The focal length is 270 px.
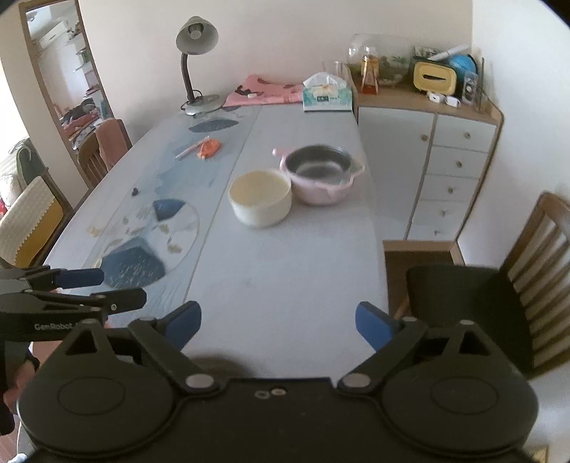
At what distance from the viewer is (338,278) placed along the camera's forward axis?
1.244 feet

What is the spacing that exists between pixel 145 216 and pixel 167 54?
0.94 metres

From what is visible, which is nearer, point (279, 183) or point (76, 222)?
point (279, 183)

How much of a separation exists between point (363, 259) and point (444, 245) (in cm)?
109.9

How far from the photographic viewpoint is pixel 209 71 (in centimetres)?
100.8

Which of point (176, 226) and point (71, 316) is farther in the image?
point (176, 226)

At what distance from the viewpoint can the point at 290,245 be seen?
43.2 cm

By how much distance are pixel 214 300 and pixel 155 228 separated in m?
0.23

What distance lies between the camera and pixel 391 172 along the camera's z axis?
0.95 m

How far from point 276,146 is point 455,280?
2.113 feet

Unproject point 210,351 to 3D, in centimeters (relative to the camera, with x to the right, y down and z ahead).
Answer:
(-9.4, 14.6, 32.7)

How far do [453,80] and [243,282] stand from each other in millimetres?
1044

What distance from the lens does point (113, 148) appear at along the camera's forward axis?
44.55 inches

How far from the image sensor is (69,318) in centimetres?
11.9

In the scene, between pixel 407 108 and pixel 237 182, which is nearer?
pixel 237 182

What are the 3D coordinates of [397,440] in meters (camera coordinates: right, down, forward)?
(0.022, 0.038, 0.036)

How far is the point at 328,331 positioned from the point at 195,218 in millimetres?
336

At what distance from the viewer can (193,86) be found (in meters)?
1.07

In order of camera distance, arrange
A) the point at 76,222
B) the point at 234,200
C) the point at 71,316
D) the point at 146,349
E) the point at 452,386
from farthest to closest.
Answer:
1. the point at 76,222
2. the point at 234,200
3. the point at 71,316
4. the point at 146,349
5. the point at 452,386

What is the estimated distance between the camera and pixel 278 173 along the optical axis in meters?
0.47

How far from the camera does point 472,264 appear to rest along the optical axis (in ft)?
3.29

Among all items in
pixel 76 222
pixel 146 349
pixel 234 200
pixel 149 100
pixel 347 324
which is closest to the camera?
pixel 146 349

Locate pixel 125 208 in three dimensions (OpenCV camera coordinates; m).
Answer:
(-0.378, -0.084, 0.569)
